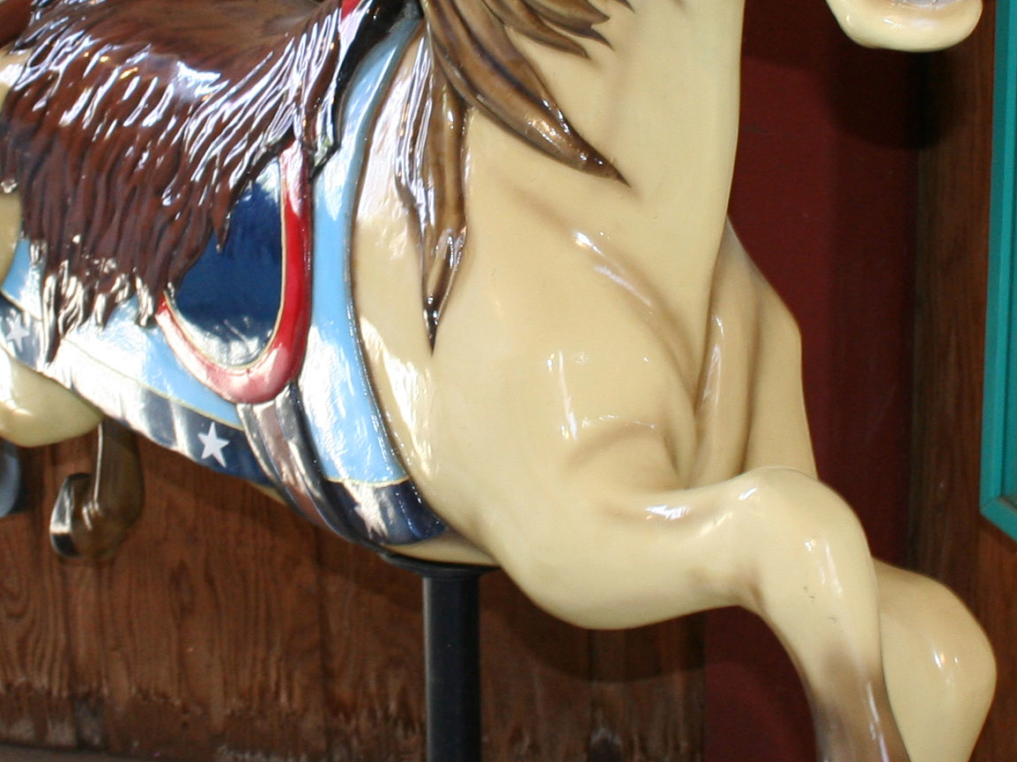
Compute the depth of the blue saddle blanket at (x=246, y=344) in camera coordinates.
approximately 2010 mm
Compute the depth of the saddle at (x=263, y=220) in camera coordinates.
approximately 1984 mm
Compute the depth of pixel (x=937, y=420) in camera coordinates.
approximately 3081 mm
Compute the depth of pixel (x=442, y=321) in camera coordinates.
approximately 1851 mm
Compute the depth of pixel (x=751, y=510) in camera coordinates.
approximately 1731 mm
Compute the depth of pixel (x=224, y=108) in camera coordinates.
approximately 2060 mm
